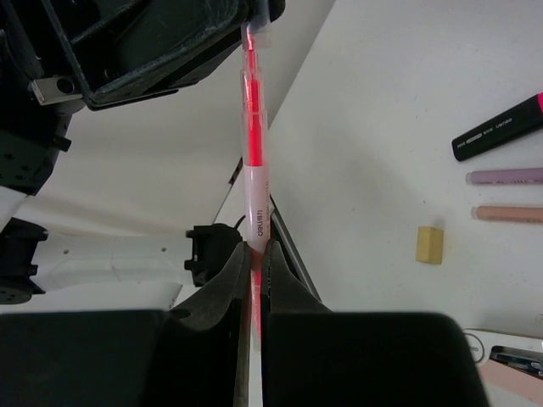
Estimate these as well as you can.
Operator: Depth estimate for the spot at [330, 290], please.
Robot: Somewhere near 16.8in.
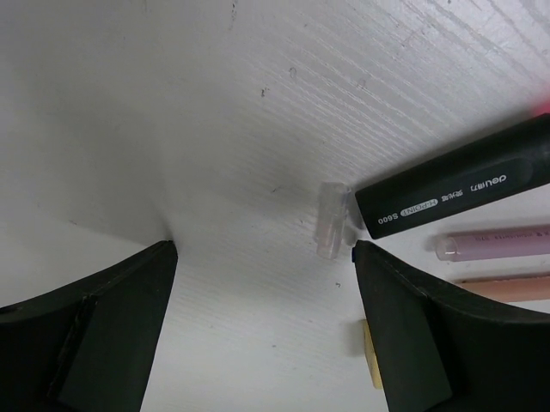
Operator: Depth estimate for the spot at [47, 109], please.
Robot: Somewhere near 4.6in.
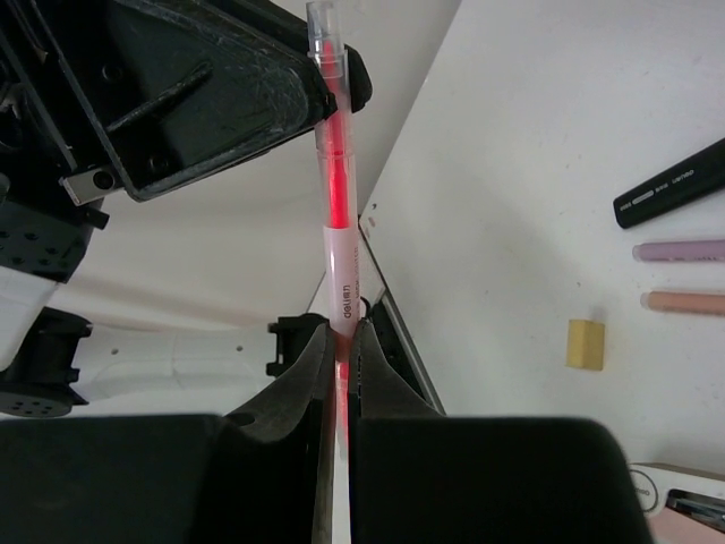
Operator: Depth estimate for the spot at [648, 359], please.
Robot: Somewhere near 10.7in.
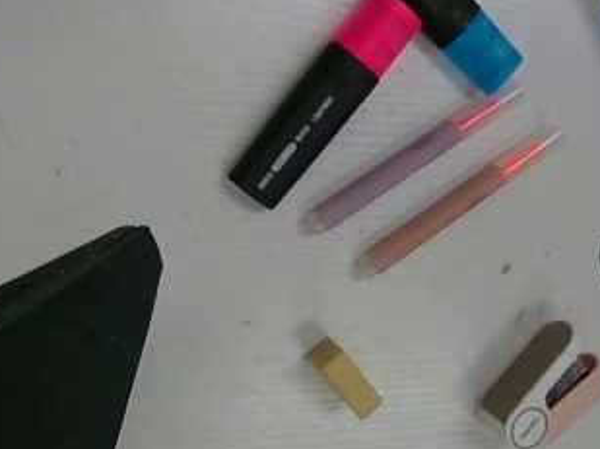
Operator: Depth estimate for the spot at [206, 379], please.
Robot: Somewhere near 13.3in.
